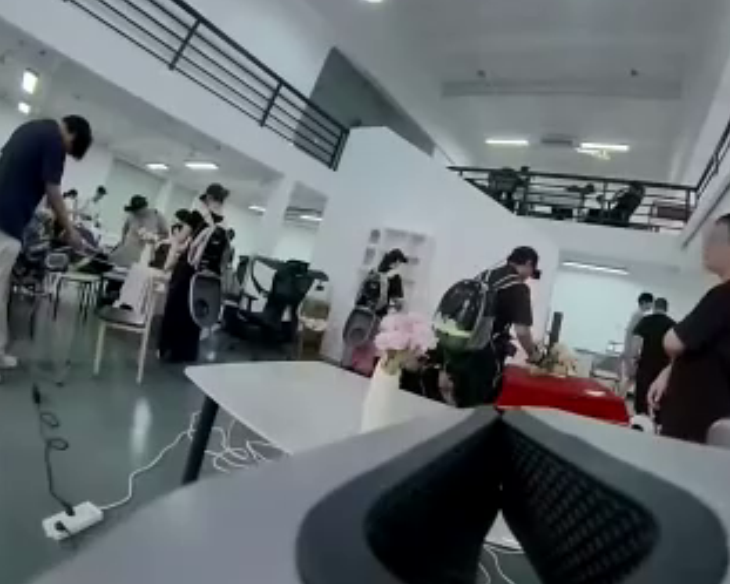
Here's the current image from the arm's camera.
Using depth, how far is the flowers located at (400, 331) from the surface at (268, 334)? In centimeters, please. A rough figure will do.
I get 359 cm.
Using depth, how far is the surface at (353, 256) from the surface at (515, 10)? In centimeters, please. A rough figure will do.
I get 462 cm.
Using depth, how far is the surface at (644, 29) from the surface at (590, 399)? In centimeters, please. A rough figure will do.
I get 556 cm.
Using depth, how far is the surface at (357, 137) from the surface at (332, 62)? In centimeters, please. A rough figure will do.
I get 138 cm.
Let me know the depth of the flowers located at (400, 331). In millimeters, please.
Around 824 mm.
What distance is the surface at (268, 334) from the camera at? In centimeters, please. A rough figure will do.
About 420 cm.
